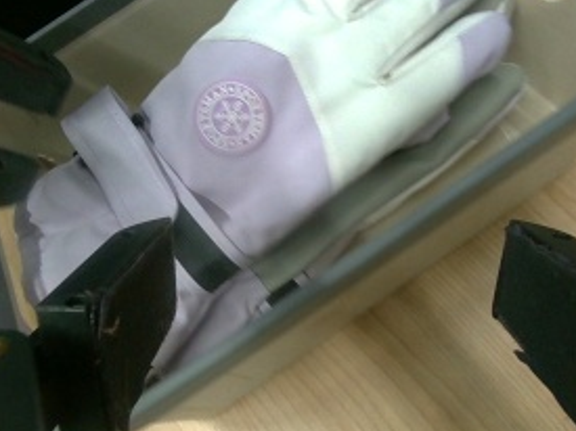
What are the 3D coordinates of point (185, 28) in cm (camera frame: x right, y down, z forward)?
(-5.7, -10.5, 25.7)

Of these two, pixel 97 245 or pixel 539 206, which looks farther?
pixel 539 206

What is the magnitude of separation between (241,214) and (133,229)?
96mm

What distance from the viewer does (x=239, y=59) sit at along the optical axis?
0.614 feet

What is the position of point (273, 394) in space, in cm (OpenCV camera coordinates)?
(-0.7, 8.3, 20.8)

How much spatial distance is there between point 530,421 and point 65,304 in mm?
187

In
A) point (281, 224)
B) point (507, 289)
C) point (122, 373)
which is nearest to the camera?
point (122, 373)

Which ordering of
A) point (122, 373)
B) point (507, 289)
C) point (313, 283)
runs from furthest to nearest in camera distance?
point (313, 283)
point (507, 289)
point (122, 373)

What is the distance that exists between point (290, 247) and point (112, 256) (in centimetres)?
13.4

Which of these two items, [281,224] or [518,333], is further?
[281,224]

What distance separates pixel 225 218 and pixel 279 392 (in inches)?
3.41

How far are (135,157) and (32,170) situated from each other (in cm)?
5.1

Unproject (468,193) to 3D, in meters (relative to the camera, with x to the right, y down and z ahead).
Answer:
(0.055, -0.007, 0.139)

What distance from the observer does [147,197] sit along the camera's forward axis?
18.4 cm

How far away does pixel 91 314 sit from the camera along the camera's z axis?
6.4 cm

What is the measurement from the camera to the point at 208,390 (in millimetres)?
157

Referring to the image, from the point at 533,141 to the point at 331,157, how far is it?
72mm

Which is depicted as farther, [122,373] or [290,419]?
[290,419]

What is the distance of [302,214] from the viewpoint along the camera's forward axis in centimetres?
18.3

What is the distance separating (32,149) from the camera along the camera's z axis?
245 mm

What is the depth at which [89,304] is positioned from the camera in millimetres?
65

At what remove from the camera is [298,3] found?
19.1cm

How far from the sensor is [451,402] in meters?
0.19
